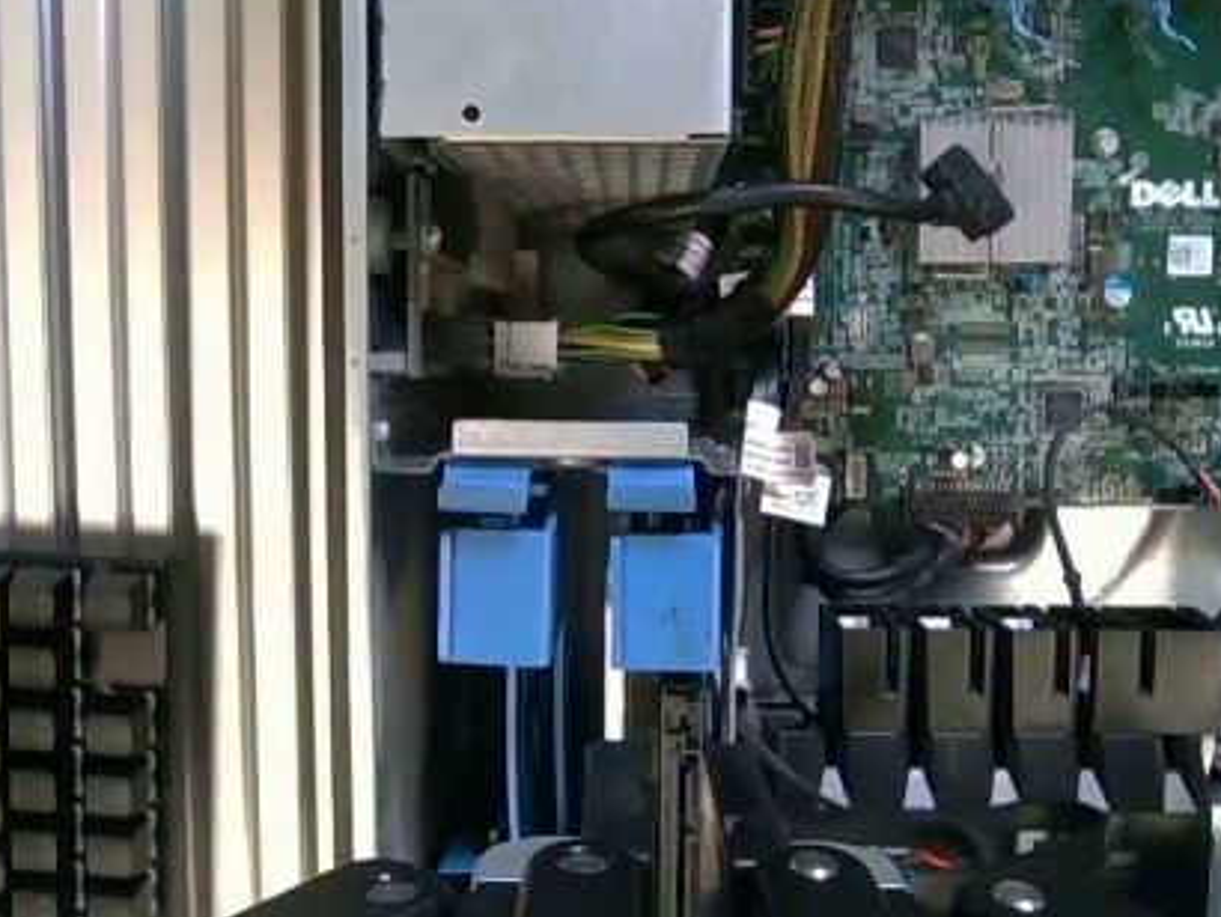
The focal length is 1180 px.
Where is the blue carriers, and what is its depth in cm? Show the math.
Location: (665, 599)
Endpoints: (664, 469), (669, 671)
Apparent size = sqrt((669 - 664)^2 + (671 - 469)^2) = 202 px
Actual size ≈ 3.9 cm
Distance from the camera = focal length * actual size / apparent size = 1180 * 3.9 / 202 = 22.8 cm
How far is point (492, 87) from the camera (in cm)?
20.6
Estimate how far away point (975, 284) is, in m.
0.350
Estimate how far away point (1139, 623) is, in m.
0.290
